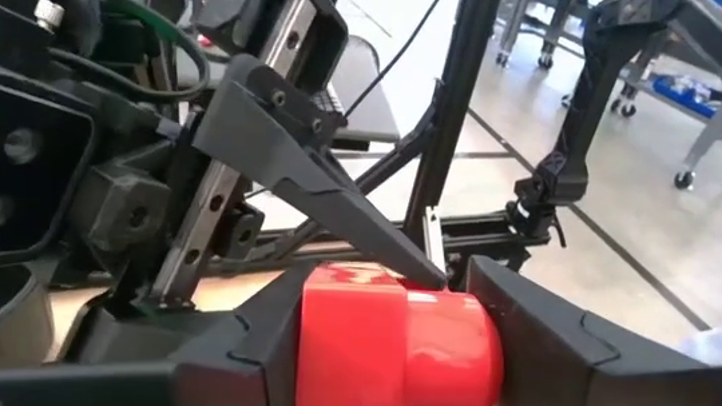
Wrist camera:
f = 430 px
Query: Which is farther out, pixel [443, 123] or pixel [388, 326]?
Result: pixel [443, 123]
Query: Pixel [388, 326] is how far from pixel [285, 176]?
Result: 2.3 inches
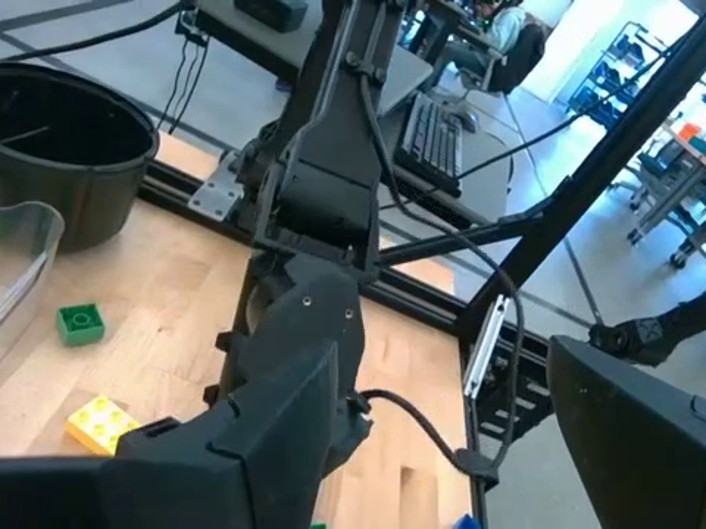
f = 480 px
Query: Which is farther out, pixel [159, 81] or pixel [40, 378]?
Result: pixel [159, 81]
Query: Pixel [40, 378] is how far from pixel [552, 80]?
Result: 215.9 inches
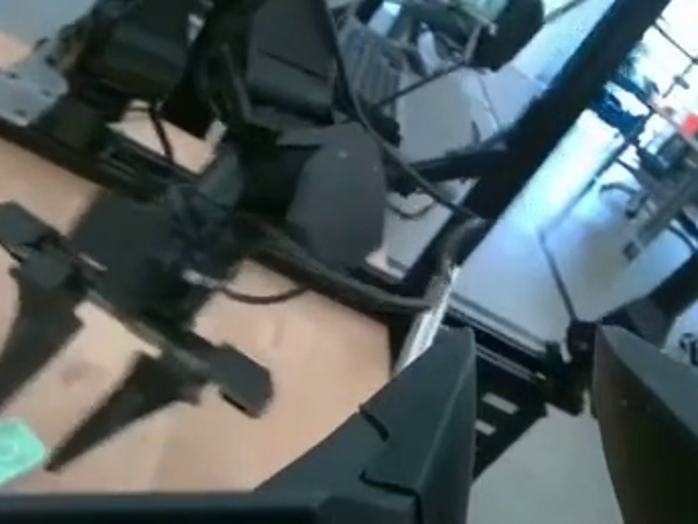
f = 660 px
Query: Which is farther out, pixel [356, 295] or pixel [692, 133]?
Result: pixel [692, 133]
Query: Pixel [416, 80] is how far from pixel [512, 169]?
Result: 26.2 inches
